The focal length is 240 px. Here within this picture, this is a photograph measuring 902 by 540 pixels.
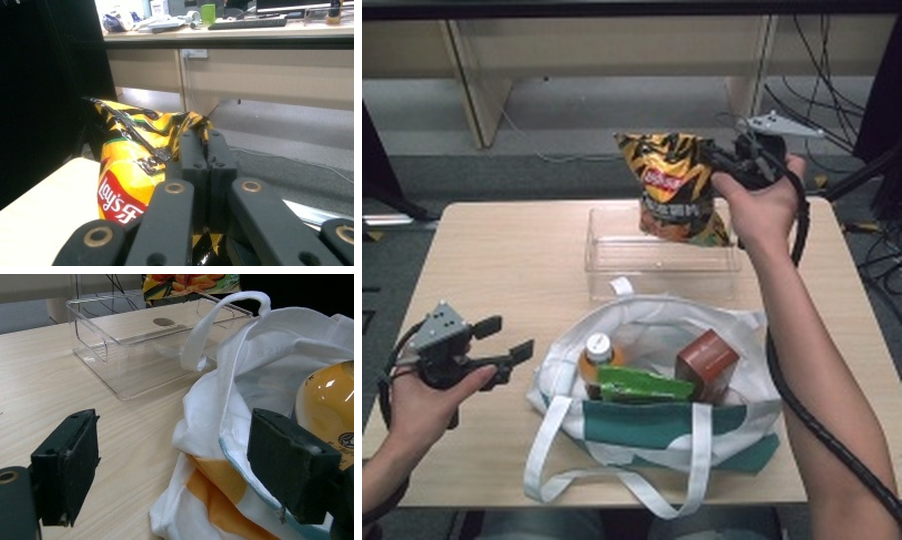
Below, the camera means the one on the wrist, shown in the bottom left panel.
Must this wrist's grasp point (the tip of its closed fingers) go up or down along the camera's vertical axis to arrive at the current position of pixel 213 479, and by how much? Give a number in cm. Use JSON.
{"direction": "down", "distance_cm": 4.4}

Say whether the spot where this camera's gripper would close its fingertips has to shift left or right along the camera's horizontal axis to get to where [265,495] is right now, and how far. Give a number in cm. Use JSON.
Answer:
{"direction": "right", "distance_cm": 4.1}

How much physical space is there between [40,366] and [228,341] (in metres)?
0.266

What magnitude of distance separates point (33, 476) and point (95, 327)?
25.7 centimetres

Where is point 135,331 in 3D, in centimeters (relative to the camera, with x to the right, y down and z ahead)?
(-8.2, -14.6, 46.4)

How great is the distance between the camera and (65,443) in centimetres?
6.8

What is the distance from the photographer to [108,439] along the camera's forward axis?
0.252m

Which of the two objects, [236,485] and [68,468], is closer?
[68,468]

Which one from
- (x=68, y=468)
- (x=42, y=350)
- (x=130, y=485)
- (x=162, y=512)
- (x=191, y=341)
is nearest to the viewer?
(x=68, y=468)

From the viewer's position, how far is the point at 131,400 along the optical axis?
30.9 cm

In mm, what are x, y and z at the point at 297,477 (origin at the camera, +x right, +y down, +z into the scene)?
(35, 21, 74)

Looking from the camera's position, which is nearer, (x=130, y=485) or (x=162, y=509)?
(x=162, y=509)

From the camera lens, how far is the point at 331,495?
71mm

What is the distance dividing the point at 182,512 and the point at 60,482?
0.136 metres

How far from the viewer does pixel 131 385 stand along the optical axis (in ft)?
1.003

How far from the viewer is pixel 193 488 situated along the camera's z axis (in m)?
0.194

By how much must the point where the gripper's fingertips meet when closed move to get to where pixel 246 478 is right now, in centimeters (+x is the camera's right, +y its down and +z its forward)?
(3.6, 2.8, 1.1)

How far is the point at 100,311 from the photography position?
1.219ft

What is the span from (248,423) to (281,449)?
0.106m

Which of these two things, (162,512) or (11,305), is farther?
(11,305)

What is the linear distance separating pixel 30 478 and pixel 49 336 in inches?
16.24

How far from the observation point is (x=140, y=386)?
1.045 feet

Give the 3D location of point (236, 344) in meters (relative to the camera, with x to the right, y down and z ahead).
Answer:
(0.046, -0.050, 0.196)

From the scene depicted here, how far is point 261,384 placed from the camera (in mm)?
332

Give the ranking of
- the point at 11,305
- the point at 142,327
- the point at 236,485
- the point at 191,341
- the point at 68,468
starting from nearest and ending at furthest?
the point at 68,468 → the point at 236,485 → the point at 191,341 → the point at 142,327 → the point at 11,305

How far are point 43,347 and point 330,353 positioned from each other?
402 mm

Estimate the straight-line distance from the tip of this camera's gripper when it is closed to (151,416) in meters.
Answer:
0.181
